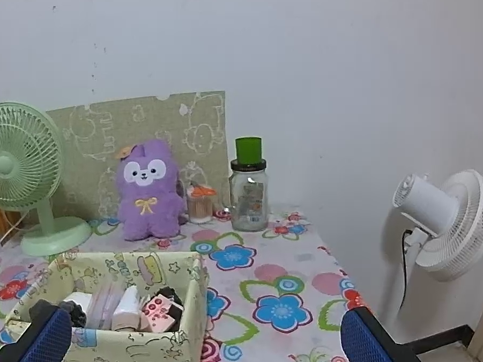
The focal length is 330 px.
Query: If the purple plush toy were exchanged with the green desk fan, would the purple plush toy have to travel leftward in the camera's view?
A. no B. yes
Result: B
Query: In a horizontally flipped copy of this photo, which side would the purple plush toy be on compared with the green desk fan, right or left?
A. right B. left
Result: B
